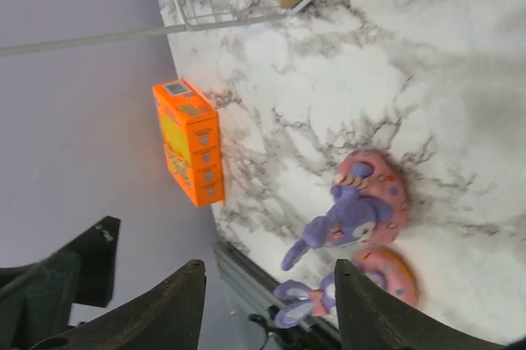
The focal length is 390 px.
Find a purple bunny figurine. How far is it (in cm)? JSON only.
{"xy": [350, 222], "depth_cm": 23.1}
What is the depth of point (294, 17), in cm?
28.3
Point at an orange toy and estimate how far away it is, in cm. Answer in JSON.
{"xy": [187, 117], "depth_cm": 44.8}
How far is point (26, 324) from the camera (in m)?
0.218
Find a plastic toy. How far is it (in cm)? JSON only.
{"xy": [368, 213], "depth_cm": 23.5}
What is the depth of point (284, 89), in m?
0.328
